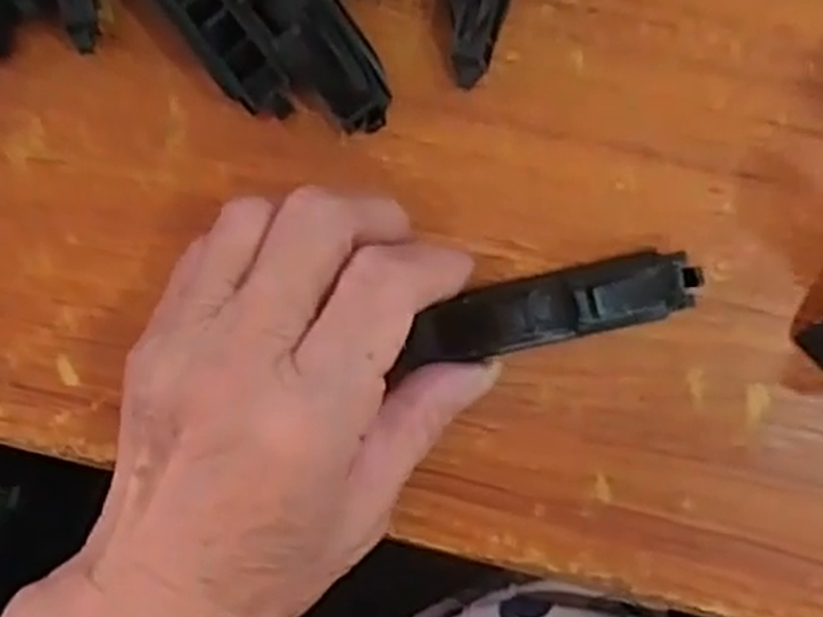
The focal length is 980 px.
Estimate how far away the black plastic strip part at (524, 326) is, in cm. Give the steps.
Edge pixels: (399, 352), (703, 276)
Physical size ≈ 8.7 cm
Size in pixels = √((703 − 399)² + (352 − 276)²) = 313 px
Distance = focal length × physical size ÷ size in pixels = 980 × 8.7 ÷ 313 = 27.2 cm
